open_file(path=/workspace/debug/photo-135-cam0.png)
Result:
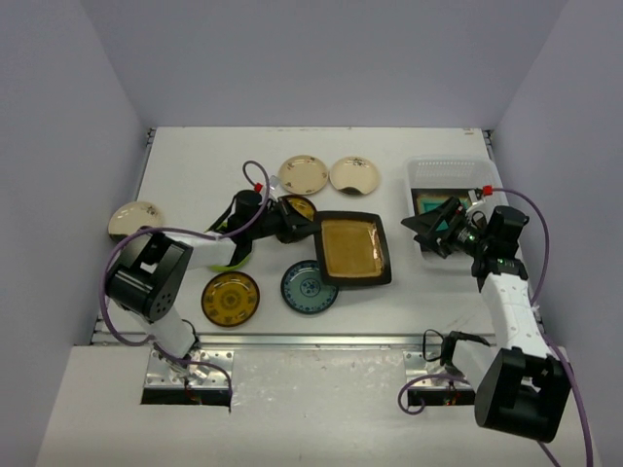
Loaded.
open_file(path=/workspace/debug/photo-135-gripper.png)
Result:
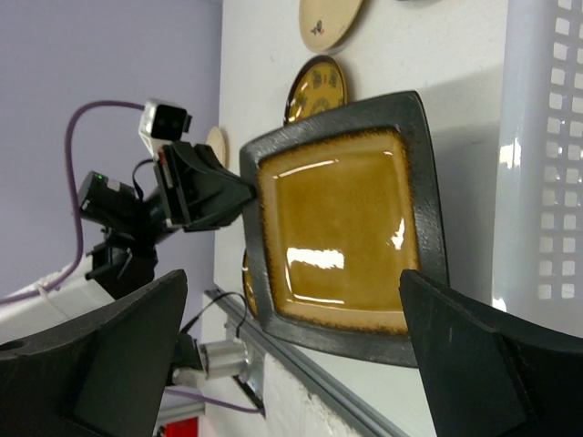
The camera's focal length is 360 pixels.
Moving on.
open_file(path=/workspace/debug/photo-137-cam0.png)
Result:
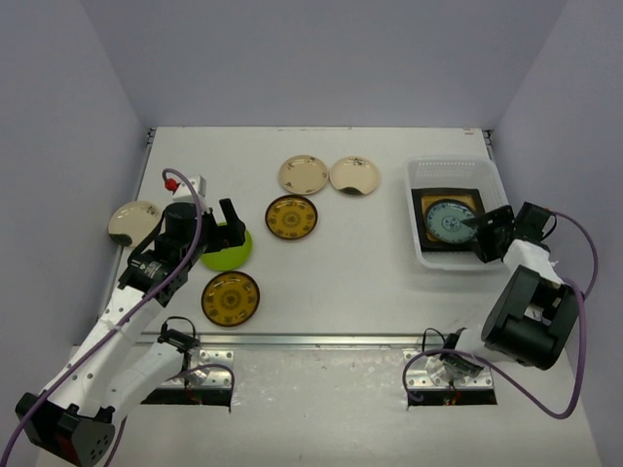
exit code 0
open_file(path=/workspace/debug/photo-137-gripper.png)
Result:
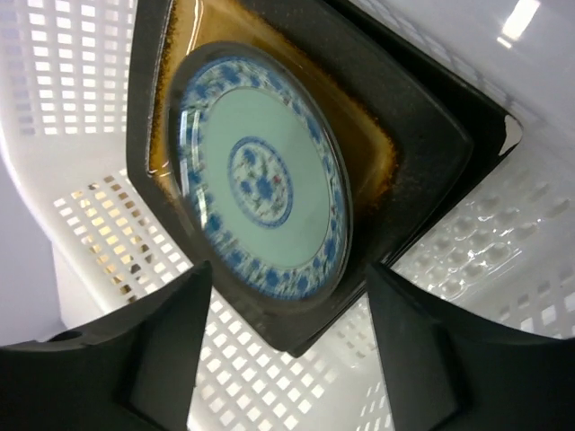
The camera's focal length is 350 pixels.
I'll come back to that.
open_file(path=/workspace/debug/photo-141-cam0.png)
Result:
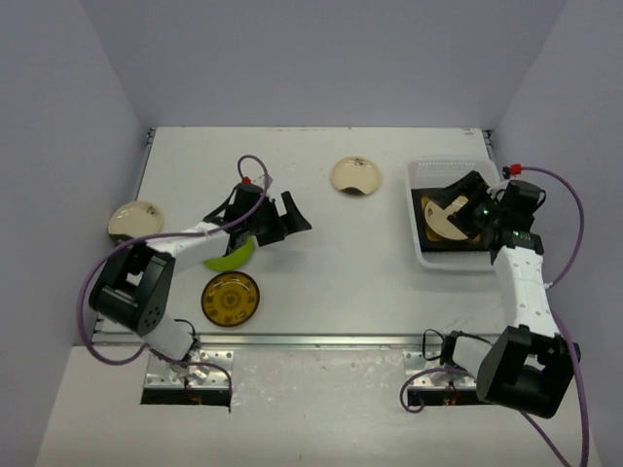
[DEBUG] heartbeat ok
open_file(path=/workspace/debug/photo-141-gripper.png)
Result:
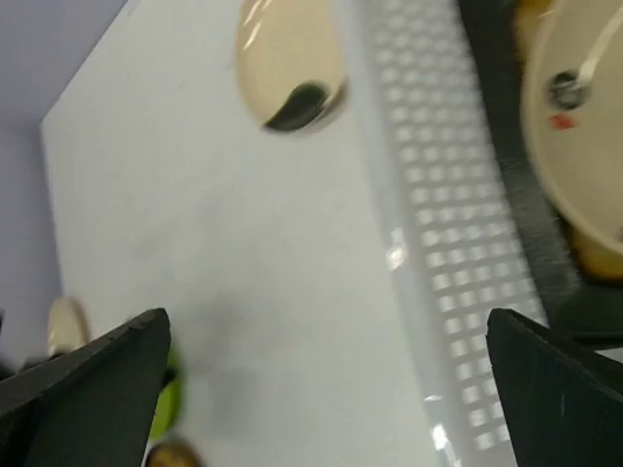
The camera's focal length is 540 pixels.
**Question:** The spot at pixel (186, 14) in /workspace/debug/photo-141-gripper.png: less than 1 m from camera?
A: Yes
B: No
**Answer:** A

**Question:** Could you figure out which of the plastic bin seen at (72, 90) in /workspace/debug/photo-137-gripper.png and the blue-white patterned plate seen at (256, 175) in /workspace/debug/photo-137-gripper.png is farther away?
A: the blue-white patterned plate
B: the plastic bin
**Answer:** B

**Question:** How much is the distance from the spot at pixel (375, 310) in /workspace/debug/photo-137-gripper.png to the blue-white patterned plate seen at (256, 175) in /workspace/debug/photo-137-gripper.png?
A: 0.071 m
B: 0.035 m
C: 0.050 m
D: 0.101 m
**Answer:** D

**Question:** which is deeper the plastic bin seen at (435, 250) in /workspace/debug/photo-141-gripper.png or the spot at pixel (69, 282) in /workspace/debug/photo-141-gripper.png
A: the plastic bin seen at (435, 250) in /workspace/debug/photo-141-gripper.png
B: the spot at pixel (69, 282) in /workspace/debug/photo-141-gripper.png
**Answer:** B

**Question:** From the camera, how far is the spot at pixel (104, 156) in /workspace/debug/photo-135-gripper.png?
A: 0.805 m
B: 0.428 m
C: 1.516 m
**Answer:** A

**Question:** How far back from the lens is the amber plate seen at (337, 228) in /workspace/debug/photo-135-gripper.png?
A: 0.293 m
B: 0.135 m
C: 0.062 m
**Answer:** A

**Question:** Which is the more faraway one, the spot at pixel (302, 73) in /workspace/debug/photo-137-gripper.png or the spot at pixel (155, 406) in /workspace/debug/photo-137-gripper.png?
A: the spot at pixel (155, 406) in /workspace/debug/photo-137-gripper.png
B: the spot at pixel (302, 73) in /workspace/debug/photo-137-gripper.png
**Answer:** B

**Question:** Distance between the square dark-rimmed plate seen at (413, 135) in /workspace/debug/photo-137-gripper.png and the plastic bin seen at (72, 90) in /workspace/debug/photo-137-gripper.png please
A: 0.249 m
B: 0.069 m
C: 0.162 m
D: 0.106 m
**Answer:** A

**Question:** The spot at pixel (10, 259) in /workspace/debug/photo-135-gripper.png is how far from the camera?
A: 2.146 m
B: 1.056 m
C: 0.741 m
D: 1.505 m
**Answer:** C

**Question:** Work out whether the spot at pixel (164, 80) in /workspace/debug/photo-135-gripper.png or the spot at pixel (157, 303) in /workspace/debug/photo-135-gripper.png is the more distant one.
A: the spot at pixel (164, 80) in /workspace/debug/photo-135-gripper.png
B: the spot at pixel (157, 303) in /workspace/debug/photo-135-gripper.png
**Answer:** A

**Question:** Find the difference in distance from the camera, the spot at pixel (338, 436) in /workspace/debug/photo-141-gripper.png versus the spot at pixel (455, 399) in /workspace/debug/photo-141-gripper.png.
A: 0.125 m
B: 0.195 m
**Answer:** B

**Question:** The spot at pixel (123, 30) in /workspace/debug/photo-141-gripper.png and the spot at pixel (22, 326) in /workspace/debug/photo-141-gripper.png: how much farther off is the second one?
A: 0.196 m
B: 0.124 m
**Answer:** A

